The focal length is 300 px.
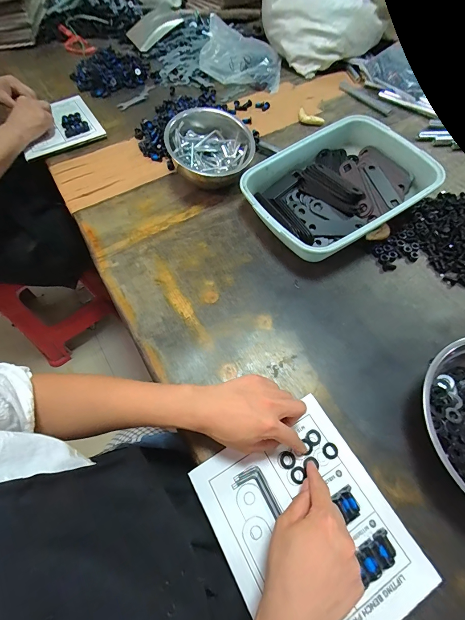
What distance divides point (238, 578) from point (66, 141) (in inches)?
35.49

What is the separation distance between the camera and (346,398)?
0.41 meters

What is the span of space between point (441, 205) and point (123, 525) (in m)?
0.71

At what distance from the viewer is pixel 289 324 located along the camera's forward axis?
474 mm

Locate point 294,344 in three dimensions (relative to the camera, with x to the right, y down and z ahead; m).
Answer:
(0.096, 0.054, 0.455)

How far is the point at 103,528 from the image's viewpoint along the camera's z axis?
222 mm

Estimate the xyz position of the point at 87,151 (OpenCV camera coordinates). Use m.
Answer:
(-0.347, -0.380, 0.707)

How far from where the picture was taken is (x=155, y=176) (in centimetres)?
65.6

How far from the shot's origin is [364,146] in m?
0.61

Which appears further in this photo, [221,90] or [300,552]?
[221,90]

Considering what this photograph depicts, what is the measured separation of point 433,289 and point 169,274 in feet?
1.48

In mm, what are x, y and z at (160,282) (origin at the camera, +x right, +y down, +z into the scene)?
(-126, -49, 516)

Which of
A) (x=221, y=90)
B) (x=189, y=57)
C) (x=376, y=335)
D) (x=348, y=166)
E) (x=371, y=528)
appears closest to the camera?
(x=371, y=528)

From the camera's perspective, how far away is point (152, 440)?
50.1 cm

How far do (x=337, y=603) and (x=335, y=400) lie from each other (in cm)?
21.0

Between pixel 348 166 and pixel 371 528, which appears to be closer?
pixel 371 528

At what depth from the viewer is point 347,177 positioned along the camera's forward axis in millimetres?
569

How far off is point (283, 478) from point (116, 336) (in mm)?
1064

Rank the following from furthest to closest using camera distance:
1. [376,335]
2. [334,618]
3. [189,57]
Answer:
[189,57] → [376,335] → [334,618]

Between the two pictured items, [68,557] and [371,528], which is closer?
[68,557]

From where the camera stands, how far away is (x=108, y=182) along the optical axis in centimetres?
64.4

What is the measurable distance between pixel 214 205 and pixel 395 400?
0.47 metres

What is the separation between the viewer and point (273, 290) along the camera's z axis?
0.50 metres
